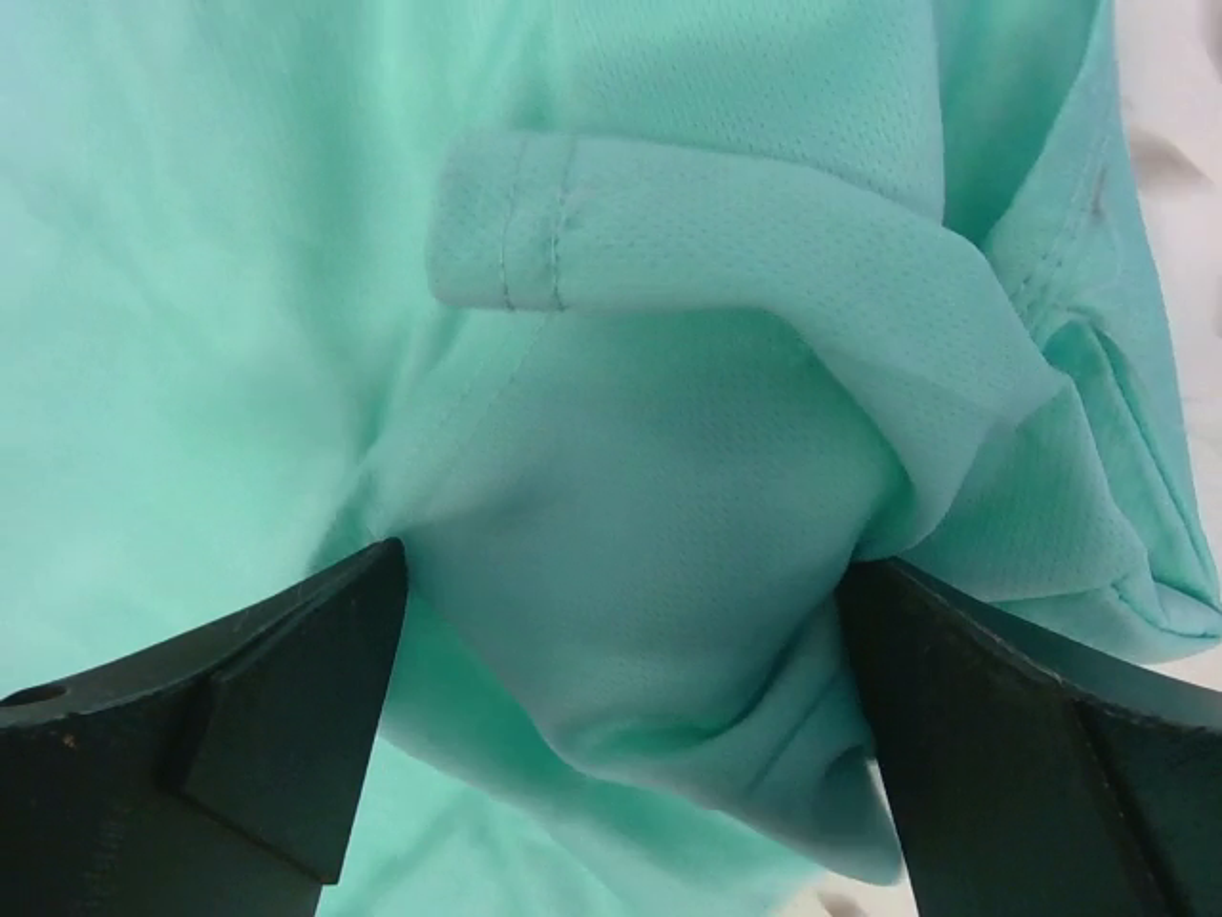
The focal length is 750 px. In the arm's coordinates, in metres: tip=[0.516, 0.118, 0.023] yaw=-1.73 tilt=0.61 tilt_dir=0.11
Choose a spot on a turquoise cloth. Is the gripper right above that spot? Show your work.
Turquoise cloth: pixel (659, 310)
Where the gripper would land: (619, 560)
Error right in the picture ~ 0.012 m
Error up in the picture ~ 0.052 m
Picture right, in the arm's axes = (cos(yaw), sin(yaw)) = (cos(-1.73), sin(-1.73)) = (-0.159, -0.987)
Picture up, in the arm's axes = (-sin(yaw), cos(yaw)) = (0.987, -0.159)
Move = error right * picture right + error up * picture up = 0.012 * (-0.159, -0.987) + 0.052 * (0.987, -0.159) = (0.049, -0.020) m
Goal = tip + move = (0.516, 0.118) + (0.049, -0.020) = (0.565, 0.098) m
Length of the move = sqrt(0.049**2 + (-0.020)**2) = 0.053 m
Lined up (within 0.02 m)? 0.053 >= 0.02, so no
